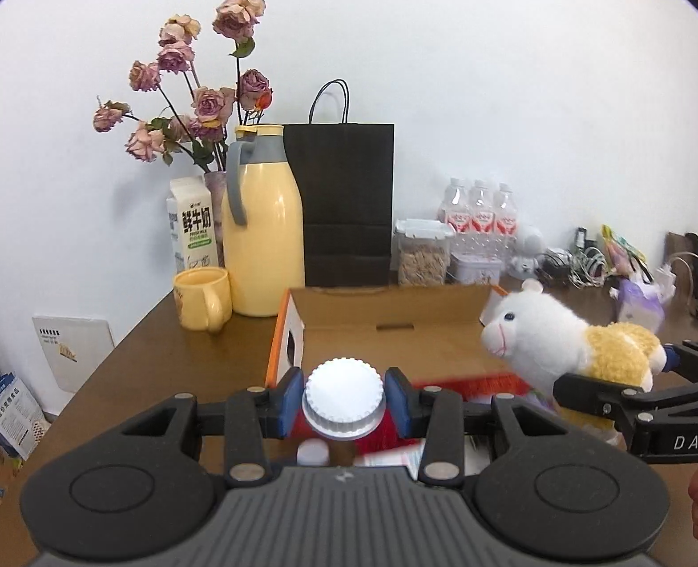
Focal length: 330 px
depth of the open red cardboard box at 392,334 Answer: Approximately 0.49 m.
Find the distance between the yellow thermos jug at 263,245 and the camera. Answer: Approximately 0.50 m.
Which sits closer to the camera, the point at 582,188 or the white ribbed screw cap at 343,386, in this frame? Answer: The white ribbed screw cap at 343,386.
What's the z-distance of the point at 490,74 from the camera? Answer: Approximately 0.62 m.
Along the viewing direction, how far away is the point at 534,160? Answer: Approximately 0.70 m.
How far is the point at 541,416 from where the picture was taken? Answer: Approximately 0.08 m.
